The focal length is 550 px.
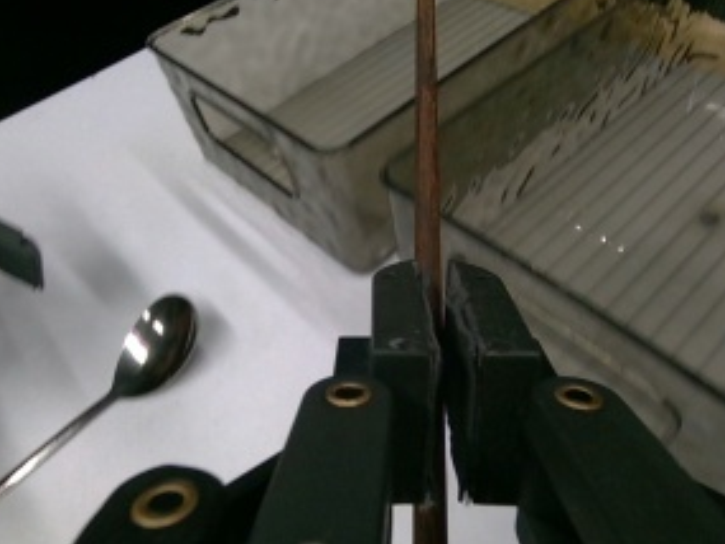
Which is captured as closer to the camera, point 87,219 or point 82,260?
point 82,260

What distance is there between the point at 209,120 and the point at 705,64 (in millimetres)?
297

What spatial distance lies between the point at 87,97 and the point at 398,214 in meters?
0.321

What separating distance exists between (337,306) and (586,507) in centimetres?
20.5

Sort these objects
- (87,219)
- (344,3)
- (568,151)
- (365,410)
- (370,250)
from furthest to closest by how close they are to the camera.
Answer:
1. (344,3)
2. (87,219)
3. (568,151)
4. (370,250)
5. (365,410)

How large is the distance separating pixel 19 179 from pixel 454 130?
0.296m

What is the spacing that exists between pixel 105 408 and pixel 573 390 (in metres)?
0.225

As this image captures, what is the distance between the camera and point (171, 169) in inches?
13.38

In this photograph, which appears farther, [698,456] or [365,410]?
[698,456]

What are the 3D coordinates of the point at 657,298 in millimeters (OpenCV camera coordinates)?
(125, 11, 230)

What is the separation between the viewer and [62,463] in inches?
9.02

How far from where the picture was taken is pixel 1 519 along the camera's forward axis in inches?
8.59

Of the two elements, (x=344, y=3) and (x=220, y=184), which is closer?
(x=220, y=184)

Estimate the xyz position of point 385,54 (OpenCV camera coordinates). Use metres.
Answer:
(0.016, -0.150, 0.379)

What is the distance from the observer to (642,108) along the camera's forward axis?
0.307m

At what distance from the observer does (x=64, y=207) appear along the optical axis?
333 mm

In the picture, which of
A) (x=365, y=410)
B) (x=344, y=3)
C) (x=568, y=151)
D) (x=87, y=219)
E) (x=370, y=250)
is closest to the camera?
(x=365, y=410)

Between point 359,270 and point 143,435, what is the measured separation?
0.117 meters

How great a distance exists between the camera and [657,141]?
289mm

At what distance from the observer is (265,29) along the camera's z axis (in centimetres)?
32.9

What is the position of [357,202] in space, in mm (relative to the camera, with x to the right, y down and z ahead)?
(-2, -29, 226)

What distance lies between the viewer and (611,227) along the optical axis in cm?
25.7

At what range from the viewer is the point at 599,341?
0.497ft
